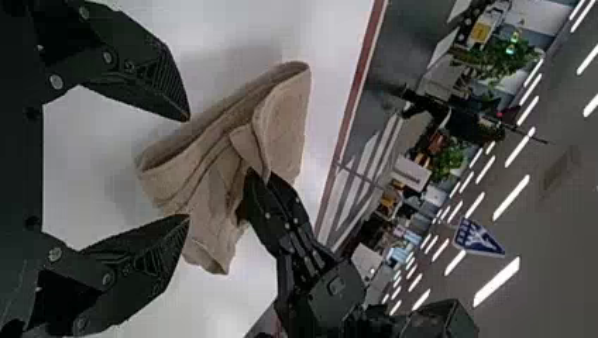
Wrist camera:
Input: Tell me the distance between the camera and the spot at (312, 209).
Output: around 82.6 cm
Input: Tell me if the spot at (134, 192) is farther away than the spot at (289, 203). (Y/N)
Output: N
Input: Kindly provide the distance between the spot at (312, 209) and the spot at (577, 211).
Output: around 451.0 cm
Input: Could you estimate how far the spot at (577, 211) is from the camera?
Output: around 374.4 cm
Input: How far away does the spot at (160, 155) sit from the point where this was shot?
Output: around 27.2 cm
